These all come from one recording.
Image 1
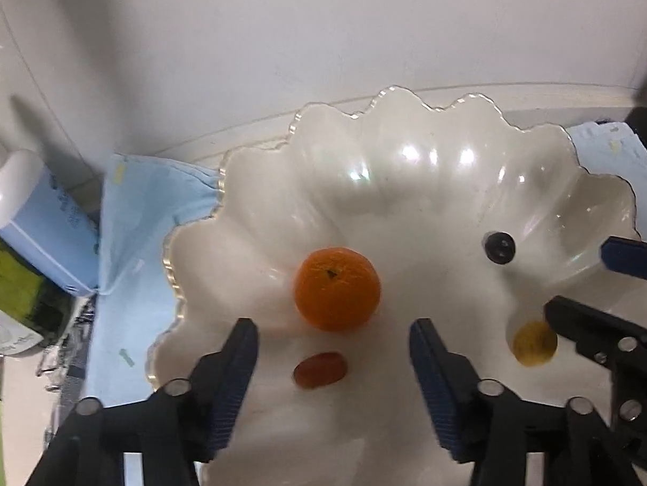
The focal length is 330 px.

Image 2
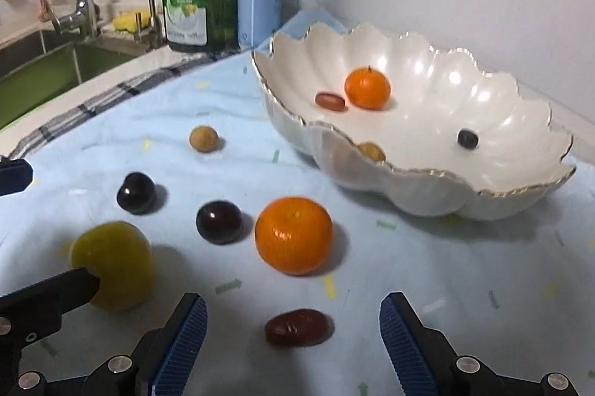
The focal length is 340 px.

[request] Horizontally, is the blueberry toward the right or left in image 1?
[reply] Right
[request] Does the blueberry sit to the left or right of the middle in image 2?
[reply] Left
